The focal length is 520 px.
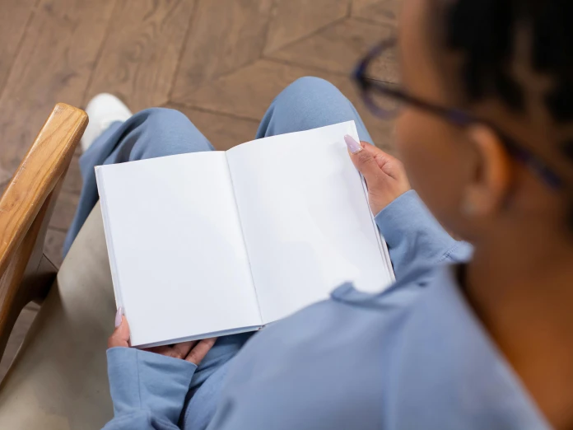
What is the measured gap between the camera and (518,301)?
30 cm

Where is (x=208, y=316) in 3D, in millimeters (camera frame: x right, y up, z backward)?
(-97, -127, -643)

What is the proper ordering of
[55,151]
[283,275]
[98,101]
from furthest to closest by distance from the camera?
1. [98,101]
2. [283,275]
3. [55,151]

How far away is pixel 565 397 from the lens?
12.2 inches

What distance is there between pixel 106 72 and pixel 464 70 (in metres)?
1.11

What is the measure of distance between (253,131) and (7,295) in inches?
28.7

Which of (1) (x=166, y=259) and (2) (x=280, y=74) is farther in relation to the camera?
(2) (x=280, y=74)

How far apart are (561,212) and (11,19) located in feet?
4.37

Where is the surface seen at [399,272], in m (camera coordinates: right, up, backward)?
(0.15, -0.08, -0.69)

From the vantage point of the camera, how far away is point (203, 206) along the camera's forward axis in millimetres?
680

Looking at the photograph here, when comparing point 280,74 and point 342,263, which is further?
point 280,74

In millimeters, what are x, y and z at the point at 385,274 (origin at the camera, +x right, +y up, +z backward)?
(126, -76, -663)

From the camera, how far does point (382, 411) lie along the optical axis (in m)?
0.39

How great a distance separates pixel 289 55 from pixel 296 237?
725 millimetres

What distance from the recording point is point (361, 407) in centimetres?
39

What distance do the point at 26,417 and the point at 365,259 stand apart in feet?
1.52

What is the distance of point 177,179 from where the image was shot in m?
0.69

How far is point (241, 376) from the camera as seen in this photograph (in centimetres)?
48

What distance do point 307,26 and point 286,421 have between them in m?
1.08

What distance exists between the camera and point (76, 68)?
3.93 ft

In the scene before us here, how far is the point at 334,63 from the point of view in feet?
4.16

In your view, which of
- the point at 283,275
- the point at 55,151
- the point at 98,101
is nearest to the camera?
the point at 55,151

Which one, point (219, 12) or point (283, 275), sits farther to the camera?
point (219, 12)
